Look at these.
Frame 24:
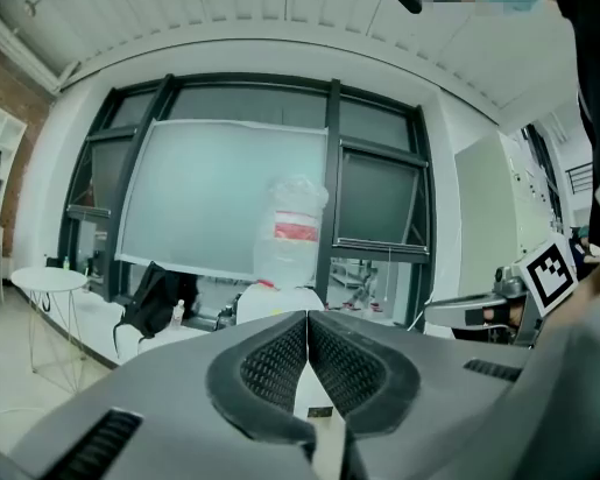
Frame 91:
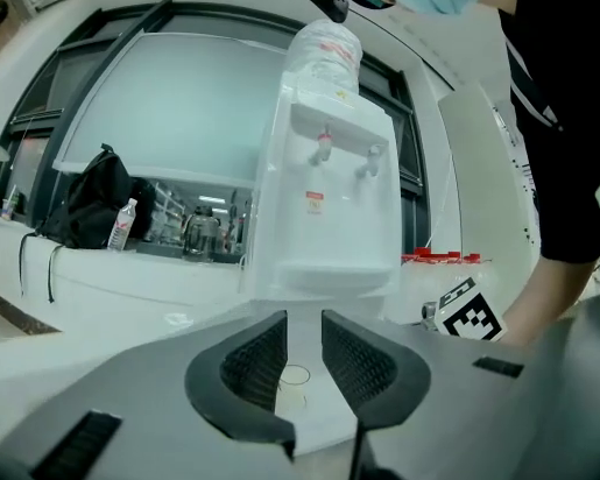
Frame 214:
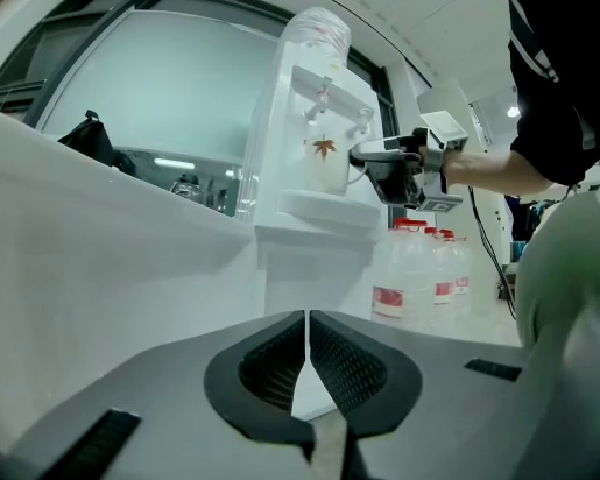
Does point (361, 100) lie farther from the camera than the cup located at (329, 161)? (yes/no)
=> yes
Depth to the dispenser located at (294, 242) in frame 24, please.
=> Depth: 2.1 feet.
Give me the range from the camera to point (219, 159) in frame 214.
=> 2.7 feet.
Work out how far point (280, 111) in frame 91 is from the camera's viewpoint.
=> That's 0.9 feet.
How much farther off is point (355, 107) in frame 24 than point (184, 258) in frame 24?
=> by 0.6 feet
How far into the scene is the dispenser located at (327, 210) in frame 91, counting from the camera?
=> I'd say 1.1 feet.
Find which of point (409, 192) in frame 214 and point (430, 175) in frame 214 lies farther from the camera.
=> Point (409, 192) in frame 214 is further away.
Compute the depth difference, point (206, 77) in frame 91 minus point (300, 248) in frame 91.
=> Around 1.8 feet deeper.
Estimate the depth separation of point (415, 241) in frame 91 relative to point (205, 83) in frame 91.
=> Close to 1.7 feet.
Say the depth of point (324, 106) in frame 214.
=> Looks like 1.0 feet.
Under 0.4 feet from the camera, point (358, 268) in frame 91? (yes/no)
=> no
